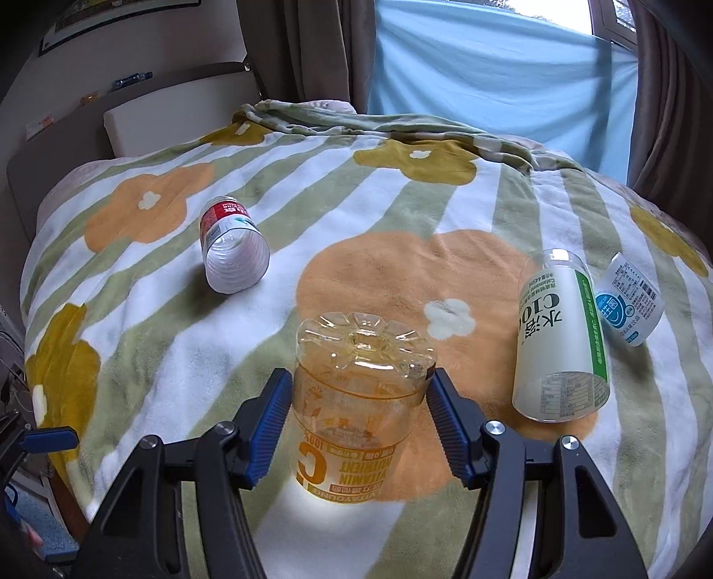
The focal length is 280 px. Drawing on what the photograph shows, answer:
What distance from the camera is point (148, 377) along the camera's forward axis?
0.174 metres

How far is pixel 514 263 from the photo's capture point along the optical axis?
256mm

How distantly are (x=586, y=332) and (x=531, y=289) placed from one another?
0.177 feet

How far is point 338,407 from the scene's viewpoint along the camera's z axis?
9.2 centimetres

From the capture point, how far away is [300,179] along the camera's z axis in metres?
0.421

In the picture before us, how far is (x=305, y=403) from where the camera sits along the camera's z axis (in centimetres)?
9.8

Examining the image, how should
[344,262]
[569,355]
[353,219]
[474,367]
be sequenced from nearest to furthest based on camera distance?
[569,355], [474,367], [344,262], [353,219]

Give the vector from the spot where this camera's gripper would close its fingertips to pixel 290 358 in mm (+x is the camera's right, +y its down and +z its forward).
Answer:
(-47, 2, 57)

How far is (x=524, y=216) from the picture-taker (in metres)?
0.323

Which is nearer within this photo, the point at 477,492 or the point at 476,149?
the point at 477,492

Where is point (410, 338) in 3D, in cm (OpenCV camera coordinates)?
(2.6, 1.6, 12.7)

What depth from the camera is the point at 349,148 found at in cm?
52.0

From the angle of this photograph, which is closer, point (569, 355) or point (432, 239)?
point (569, 355)

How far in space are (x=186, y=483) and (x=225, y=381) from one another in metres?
0.080

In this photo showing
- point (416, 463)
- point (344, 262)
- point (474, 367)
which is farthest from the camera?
point (344, 262)

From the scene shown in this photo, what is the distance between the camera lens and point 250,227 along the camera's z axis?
217 mm

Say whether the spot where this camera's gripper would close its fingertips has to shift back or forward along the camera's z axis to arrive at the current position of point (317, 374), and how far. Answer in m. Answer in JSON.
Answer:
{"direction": "back", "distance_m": 0.036}

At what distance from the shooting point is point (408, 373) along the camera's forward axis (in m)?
0.096

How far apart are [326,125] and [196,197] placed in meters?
0.423

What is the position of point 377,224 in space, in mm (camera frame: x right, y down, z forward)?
(26, -95, 317)

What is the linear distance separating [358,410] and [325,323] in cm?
4.2

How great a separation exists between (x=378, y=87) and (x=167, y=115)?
0.818 m

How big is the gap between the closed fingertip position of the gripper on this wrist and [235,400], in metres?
0.094

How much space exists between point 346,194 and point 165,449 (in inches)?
15.08

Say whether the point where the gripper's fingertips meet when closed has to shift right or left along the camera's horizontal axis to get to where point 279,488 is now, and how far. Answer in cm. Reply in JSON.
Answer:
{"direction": "left", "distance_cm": 4.5}

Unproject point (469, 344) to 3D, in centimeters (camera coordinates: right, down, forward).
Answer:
(8.4, 3.0, 18.9)

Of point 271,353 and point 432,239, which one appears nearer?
point 271,353
